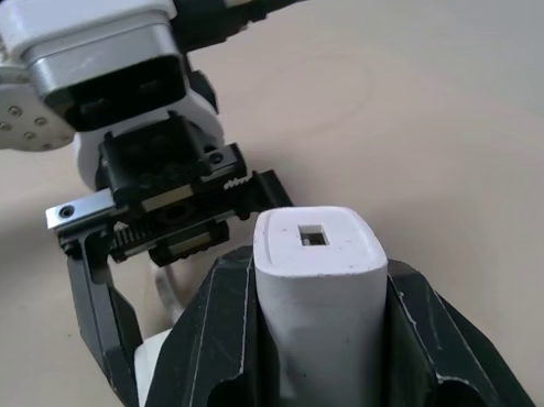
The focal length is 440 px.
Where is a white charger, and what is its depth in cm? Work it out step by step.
Position in the image: (319, 257)
Endpoints: (271, 337), (381, 337)
Apparent size = 381 − 271 = 110 px
Real size ≈ 1.8 cm
Depth = focal length × real size / apparent size = 440 × 1.8 / 110 = 7.2 cm
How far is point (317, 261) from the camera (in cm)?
7.1
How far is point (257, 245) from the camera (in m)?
0.078
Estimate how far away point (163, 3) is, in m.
0.120
